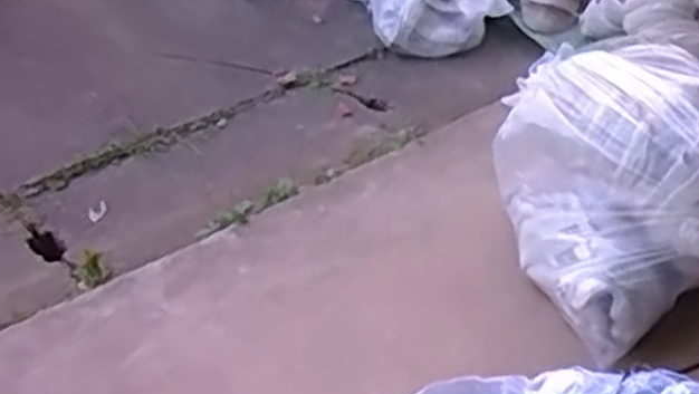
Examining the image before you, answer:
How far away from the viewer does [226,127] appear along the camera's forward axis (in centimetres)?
201.2

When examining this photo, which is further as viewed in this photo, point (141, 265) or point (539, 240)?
point (141, 265)

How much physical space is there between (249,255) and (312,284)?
0.136 metres

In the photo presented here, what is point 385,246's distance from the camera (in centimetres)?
153.5

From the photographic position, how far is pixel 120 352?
50.38 inches

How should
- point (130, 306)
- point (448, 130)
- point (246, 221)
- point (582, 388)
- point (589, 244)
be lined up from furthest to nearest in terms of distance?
point (448, 130), point (246, 221), point (130, 306), point (589, 244), point (582, 388)

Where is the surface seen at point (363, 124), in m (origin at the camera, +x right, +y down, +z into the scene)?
(0.031, -0.167, 1.973)

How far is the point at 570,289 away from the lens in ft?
4.042

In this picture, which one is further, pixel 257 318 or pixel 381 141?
pixel 381 141

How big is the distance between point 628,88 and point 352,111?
85.1cm

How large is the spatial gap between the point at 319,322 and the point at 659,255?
50.7 centimetres

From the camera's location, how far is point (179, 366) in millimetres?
1240

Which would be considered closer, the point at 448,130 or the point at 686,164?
the point at 686,164

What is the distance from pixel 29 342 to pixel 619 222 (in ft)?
2.987

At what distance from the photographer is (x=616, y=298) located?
118.5 cm

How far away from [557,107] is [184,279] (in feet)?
2.199

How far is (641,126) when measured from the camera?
1.223 metres

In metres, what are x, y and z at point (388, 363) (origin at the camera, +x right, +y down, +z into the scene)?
(0.055, 0.242, 1.246)

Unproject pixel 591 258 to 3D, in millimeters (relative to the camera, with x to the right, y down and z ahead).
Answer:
(343, 87, 1228)

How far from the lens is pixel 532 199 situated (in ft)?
4.558

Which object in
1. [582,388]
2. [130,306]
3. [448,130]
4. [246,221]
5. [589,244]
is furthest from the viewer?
[448,130]

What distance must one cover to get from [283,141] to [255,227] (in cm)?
35.5

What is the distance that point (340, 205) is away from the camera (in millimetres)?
1633
